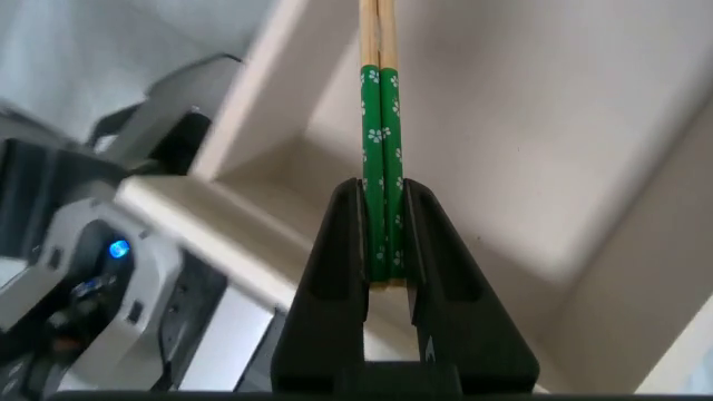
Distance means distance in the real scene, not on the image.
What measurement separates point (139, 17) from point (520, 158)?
870mm

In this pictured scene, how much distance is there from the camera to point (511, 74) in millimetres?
354

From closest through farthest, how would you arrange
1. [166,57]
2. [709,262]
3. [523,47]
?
[709,262] < [523,47] < [166,57]

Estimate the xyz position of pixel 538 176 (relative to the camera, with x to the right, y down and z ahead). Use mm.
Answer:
(182, -22, 359)

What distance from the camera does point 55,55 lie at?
0.887 meters

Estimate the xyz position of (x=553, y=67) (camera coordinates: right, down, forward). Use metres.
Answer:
(0.189, -0.126, 0.346)

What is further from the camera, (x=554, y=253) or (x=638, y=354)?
(x=554, y=253)

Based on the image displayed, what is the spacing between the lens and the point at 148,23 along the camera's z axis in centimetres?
81.1

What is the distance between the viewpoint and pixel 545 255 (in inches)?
14.41

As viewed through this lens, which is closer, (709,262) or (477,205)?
(709,262)

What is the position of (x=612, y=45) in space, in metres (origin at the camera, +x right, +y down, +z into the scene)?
(0.236, -0.141, 0.331)

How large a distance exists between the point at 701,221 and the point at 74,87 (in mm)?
1170

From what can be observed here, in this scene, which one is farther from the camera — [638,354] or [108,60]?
[108,60]

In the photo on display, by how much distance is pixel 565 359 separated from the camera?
31.7cm

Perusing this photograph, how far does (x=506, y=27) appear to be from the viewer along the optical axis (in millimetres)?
350

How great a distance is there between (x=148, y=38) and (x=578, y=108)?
0.867 meters

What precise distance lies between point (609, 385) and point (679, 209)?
0.144 meters

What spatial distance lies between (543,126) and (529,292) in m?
0.167

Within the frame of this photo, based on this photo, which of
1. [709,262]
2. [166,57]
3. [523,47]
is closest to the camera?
[709,262]

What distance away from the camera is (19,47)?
2.979 feet

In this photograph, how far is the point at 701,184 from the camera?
0.272 m

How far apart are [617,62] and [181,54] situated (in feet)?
2.660

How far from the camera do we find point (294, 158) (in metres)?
0.403
